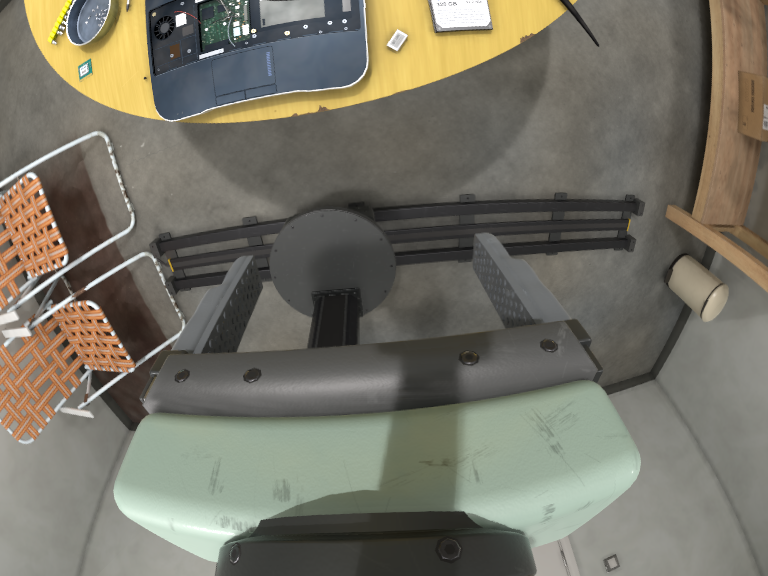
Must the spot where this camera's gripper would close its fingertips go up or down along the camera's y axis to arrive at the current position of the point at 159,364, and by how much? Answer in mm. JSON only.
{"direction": "down", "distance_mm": 39}

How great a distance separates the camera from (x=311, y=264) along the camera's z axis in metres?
1.03

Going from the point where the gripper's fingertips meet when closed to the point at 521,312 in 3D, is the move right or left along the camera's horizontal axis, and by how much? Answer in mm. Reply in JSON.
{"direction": "right", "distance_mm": 59}

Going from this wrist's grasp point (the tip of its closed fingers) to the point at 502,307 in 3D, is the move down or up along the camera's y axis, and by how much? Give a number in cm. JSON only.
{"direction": "down", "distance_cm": 2.2}

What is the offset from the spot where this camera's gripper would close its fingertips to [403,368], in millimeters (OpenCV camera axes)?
(14, 32, -92)

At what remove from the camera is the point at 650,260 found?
1.39 m

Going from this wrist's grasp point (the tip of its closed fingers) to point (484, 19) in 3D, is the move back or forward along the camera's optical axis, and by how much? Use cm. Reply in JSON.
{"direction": "forward", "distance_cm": 11.5}

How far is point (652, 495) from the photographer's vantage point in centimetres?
120.6

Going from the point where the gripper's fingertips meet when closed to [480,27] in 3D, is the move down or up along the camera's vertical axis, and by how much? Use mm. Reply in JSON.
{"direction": "up", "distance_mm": 288}

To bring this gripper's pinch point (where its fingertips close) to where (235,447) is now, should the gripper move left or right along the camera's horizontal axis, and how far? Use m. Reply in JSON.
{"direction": "left", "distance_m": 0.019}

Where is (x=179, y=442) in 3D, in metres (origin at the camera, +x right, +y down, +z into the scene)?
(-0.042, 0.032, 0.054)

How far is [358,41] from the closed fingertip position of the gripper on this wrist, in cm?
27.9

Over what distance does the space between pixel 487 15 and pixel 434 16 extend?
0.06 metres

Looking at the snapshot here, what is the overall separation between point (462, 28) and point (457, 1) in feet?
0.12

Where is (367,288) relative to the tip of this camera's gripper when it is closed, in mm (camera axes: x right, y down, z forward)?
(-45, 16, 928)

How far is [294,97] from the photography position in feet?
1.09

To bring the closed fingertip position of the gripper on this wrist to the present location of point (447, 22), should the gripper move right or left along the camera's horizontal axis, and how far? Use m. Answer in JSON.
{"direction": "right", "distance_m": 0.082}

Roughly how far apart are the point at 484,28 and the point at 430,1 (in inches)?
2.76

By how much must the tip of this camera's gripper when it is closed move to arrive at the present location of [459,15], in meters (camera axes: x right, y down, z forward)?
(0.096, -0.297, 0.114)

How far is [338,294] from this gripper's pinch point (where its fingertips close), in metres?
0.92
